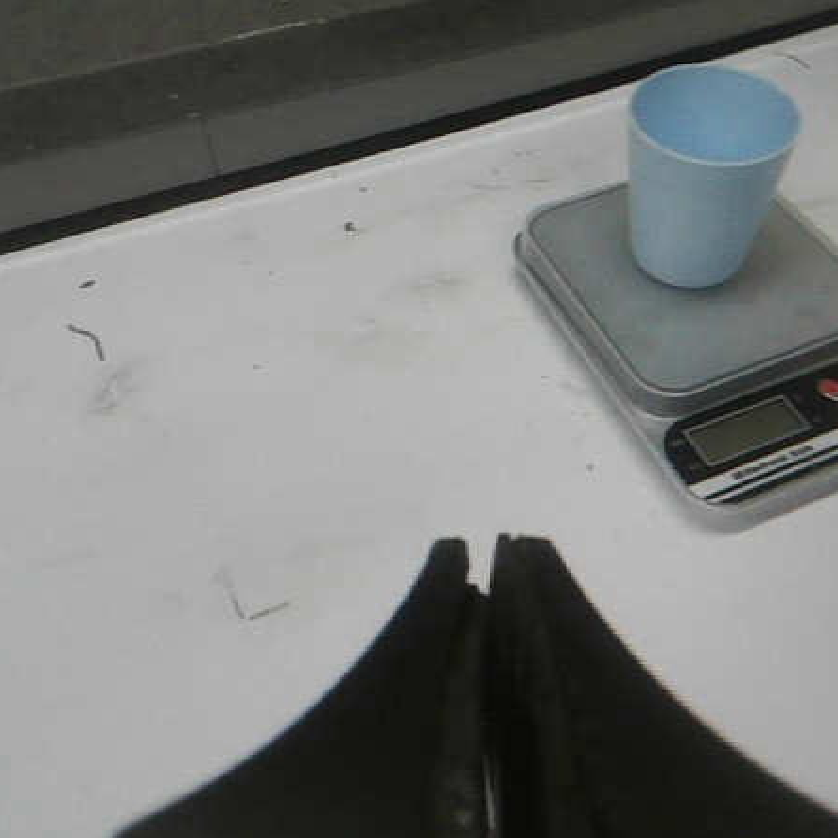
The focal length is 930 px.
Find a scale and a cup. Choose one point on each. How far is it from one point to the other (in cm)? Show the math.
Scale: pixel (767, 384), depth ≈ 43.5 cm
Cup: pixel (712, 129), depth ≈ 44.4 cm
Difference across the image ≈ 12.4 cm
Depth difference = 44.4 - 43.5 = 0.9 cm
Total distance = √(difference across the image² + depth difference²) = √(12.4² + 0.9²) = 12.4 cm
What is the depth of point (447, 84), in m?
0.579
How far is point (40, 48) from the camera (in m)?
0.484
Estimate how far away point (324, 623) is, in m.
0.380
